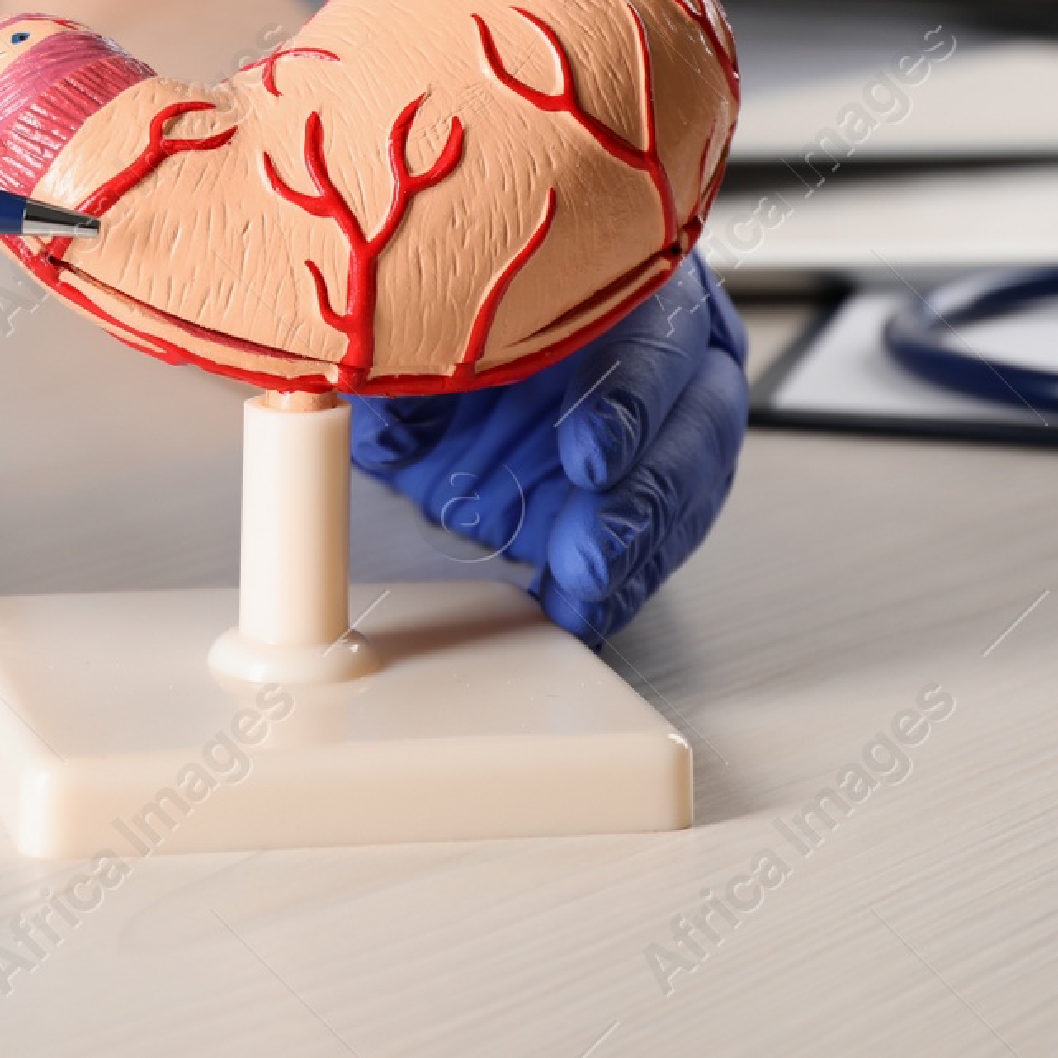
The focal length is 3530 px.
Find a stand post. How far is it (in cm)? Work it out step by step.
Pixel: (296, 547)
Edge pixels: (292, 684), (296, 393)
Size in pixels = √((296 - 292)² + (684 - 393)²) = 291 px
Actual size ≈ 4.3 cm
Distance = focal length · actual size / size in pixels = 3530 · 4.3 / 291 = 52.2 cm
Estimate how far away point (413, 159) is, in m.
0.499
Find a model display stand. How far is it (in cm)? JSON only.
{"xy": [297, 695], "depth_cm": 50.9}
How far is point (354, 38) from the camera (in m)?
0.511
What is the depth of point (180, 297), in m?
0.501
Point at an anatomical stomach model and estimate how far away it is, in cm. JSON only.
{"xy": [377, 147], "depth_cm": 50.1}
